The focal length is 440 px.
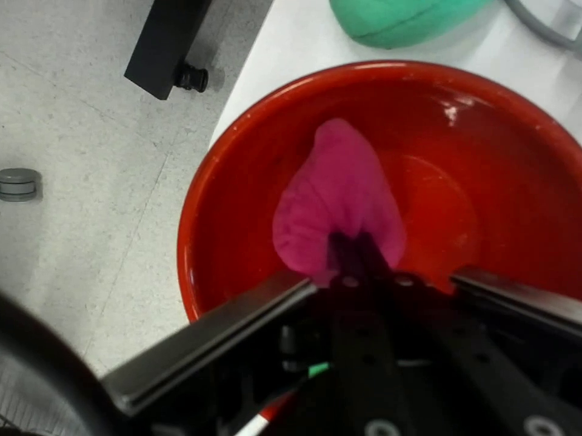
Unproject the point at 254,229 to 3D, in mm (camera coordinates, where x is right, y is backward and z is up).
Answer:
(-16, -200, -5)

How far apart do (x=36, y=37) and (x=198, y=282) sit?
0.819 metres

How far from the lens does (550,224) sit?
6.59 inches

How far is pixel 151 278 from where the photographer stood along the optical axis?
84.1cm

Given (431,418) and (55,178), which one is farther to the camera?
(55,178)

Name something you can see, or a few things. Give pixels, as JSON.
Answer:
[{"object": "red bowl", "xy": [556, 145]}]

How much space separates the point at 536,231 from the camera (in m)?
0.174

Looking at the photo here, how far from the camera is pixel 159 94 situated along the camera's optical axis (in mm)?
649

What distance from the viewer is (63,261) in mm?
884

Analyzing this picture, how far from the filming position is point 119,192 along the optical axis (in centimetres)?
81.3

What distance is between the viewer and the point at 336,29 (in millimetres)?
227

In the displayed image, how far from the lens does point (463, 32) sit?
0.210 m

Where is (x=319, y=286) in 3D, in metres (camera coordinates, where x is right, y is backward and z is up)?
(0.008, -0.132, -0.020)

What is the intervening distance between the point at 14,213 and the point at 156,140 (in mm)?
372

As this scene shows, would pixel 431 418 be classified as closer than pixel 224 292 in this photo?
Yes

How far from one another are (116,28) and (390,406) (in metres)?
0.813

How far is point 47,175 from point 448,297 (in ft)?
2.930

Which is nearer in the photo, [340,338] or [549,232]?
[340,338]
